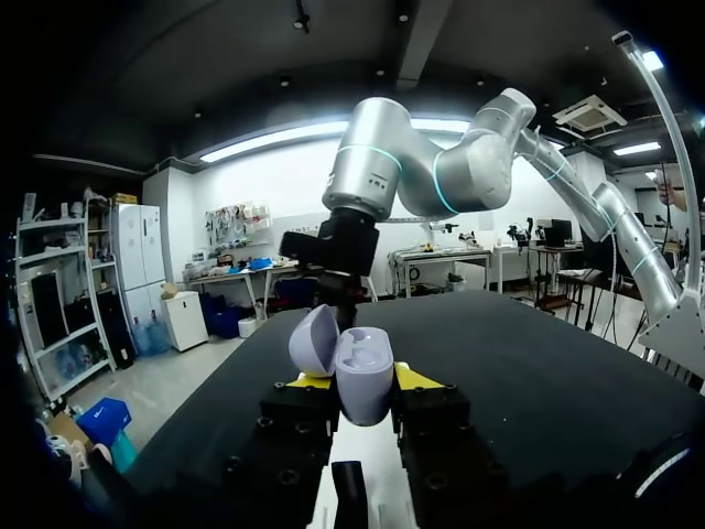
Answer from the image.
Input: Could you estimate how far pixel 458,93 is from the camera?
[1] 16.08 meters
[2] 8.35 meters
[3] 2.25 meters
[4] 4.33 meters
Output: [3] 2.25 meters
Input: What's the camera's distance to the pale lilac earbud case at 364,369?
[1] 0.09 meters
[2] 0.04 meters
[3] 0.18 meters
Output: [1] 0.09 meters
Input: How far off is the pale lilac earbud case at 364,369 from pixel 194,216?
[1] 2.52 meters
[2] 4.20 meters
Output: [2] 4.20 meters
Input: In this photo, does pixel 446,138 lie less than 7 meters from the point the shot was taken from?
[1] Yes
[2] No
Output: [1] Yes
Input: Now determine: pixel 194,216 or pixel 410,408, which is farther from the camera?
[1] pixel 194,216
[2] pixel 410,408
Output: [1] pixel 194,216
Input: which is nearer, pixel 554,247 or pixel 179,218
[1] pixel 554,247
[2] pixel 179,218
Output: [1] pixel 554,247
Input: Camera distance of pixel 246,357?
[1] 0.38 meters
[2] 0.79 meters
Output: [1] 0.38 meters
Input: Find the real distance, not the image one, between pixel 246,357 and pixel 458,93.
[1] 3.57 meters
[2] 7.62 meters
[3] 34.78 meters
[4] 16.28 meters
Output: [1] 3.57 meters
